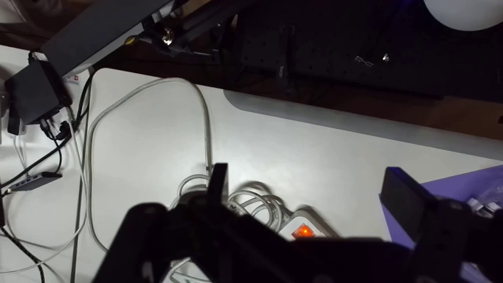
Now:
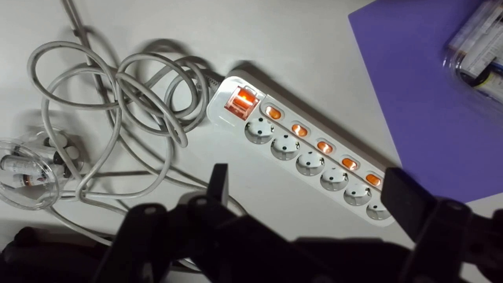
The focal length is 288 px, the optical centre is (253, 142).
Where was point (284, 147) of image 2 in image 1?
hidden
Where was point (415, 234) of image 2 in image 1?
on the gripper
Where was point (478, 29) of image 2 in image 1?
hidden
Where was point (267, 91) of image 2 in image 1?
[321, 229]
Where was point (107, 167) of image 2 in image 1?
hidden
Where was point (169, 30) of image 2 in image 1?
[264, 178]
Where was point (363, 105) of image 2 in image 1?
hidden
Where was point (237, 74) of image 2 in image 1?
[303, 215]
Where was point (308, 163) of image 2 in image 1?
out of view
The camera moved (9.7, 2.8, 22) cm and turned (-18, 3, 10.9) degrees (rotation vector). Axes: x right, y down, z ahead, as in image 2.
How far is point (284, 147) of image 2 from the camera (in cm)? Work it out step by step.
Same point in image 1: hidden, so can't triangulate
Depth by eye ≈ 41.1 cm
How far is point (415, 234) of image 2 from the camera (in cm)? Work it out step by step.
Same point in image 1: it moves with the camera, so can't triangulate
Depth by eye ≈ 13.3 cm
